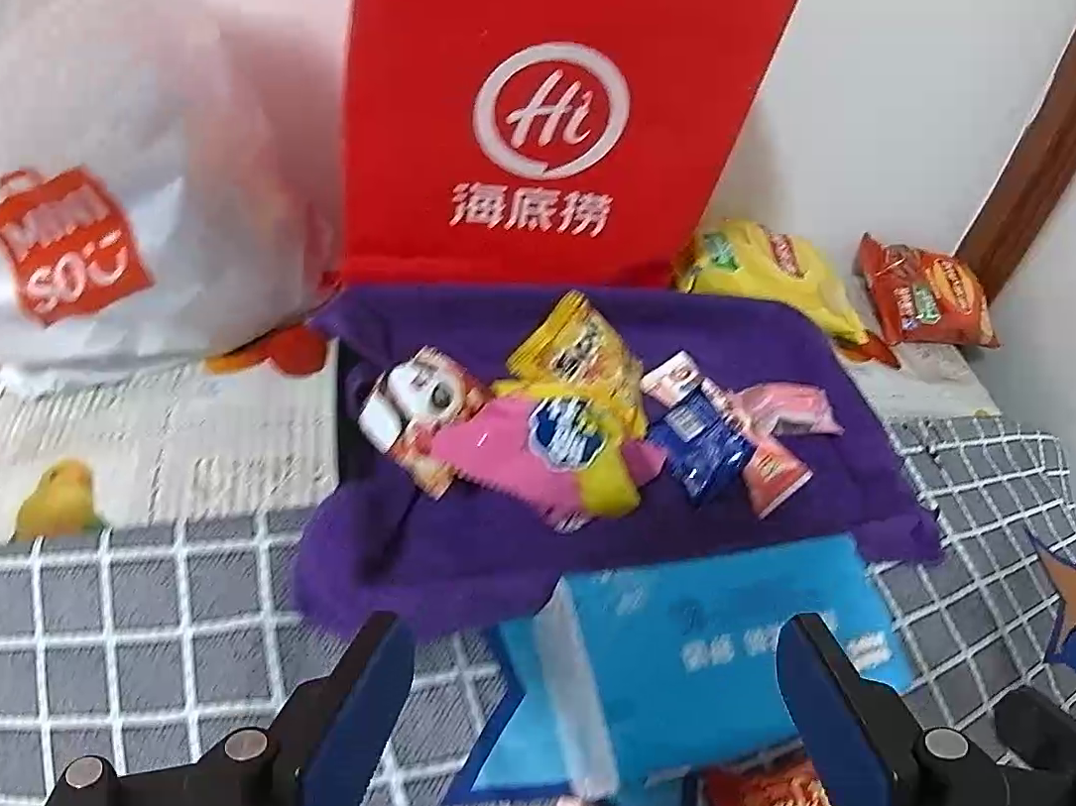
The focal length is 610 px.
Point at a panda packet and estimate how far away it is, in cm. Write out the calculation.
Position in the image: (426, 394)
Opposite edges: (391, 459), (469, 370)
Apparent size = sqrt((469 - 391)^2 + (459 - 370)^2) = 118 px
True size ≈ 5.6 cm
Depth = focal length * true size / apparent size = 610 * 5.6 / 118 = 28.9 cm
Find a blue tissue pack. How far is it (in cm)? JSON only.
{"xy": [642, 675], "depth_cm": 21.6}
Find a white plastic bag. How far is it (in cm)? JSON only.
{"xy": [101, 259], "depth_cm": 22.2}
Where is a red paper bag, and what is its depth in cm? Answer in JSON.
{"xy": [553, 75], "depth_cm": 27.3}
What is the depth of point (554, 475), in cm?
27.2
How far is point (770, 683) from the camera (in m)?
0.226
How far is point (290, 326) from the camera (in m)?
0.356
